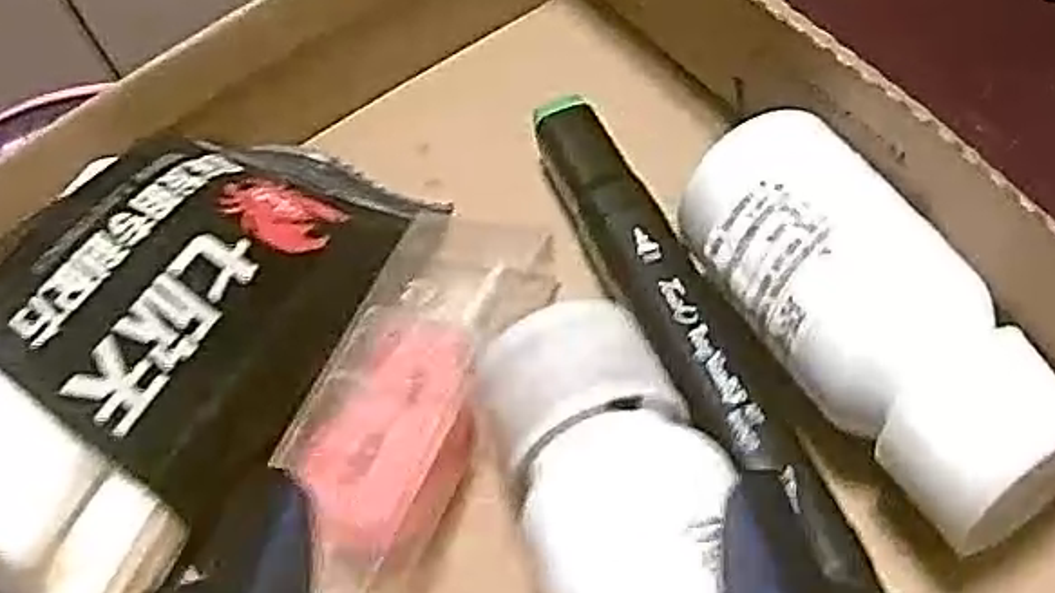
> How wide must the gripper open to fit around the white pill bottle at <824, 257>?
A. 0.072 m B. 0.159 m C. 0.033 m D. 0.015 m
C. 0.033 m
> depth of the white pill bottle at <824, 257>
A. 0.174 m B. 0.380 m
A. 0.174 m
